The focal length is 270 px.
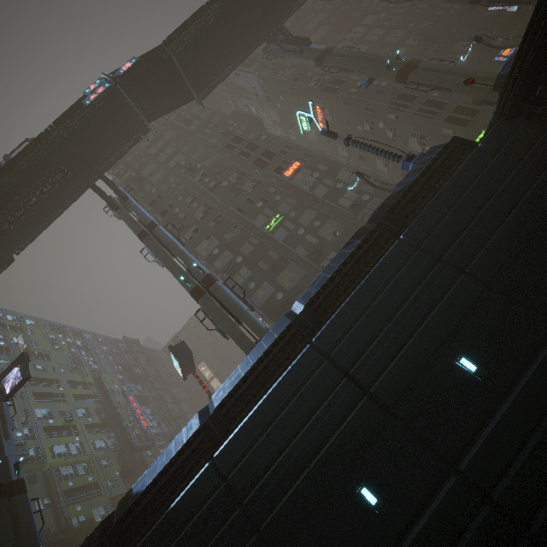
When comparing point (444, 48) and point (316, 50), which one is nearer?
point (316, 50)

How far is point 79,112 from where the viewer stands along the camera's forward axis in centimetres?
2528

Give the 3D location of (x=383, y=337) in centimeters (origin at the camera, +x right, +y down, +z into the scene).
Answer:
(424, 246, 1056)

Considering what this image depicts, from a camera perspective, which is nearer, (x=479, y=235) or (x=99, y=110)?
(x=479, y=235)

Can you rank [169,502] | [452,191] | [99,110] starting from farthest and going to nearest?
[99,110], [452,191], [169,502]

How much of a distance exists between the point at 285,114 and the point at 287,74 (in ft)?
23.8

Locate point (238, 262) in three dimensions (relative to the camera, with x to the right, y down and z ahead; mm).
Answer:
(-3455, -1041, 26641)

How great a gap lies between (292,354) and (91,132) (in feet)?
95.1

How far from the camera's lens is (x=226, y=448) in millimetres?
10664

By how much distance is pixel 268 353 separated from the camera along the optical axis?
12.3 metres

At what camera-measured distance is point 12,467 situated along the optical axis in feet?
61.1

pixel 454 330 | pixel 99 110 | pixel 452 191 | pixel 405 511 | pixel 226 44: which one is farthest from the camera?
pixel 226 44

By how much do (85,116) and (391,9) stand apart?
42.8m

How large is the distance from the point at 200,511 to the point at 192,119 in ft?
146

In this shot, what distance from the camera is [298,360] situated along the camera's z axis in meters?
11.2

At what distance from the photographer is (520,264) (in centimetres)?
1031

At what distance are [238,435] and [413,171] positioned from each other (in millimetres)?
14985

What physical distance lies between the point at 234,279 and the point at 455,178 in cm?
1885

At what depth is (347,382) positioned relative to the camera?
33.8ft

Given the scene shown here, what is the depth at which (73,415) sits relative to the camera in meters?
40.7

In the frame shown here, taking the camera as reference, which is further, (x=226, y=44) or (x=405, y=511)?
(x=226, y=44)

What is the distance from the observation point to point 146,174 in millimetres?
40906

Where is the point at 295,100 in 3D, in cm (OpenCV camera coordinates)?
(303, -2407, 3803)
